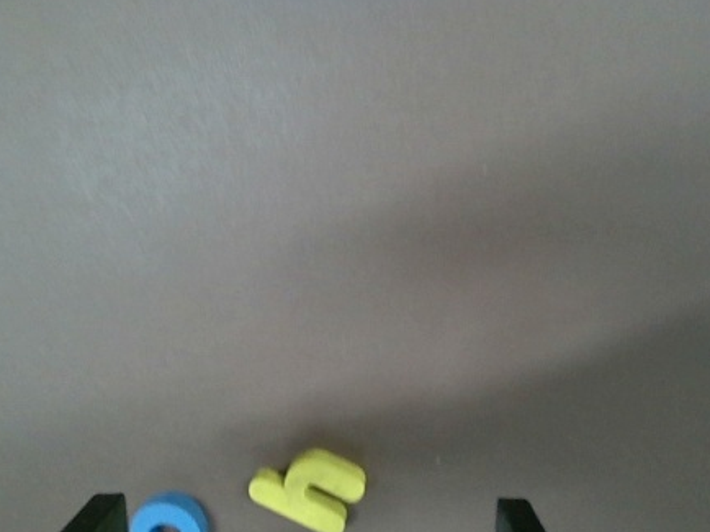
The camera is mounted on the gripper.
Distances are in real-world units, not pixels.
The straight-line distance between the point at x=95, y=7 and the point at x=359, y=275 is 11.3 cm.
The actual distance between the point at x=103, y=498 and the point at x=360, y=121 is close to 12.2 cm.
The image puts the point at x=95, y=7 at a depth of 19.1 cm.
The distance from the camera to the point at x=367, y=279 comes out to 19.6 cm.
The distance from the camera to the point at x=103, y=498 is 14.2 cm.
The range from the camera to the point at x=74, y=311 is 20.6 cm.
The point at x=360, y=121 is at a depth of 18.9 cm.
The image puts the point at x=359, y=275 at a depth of 19.6 cm.
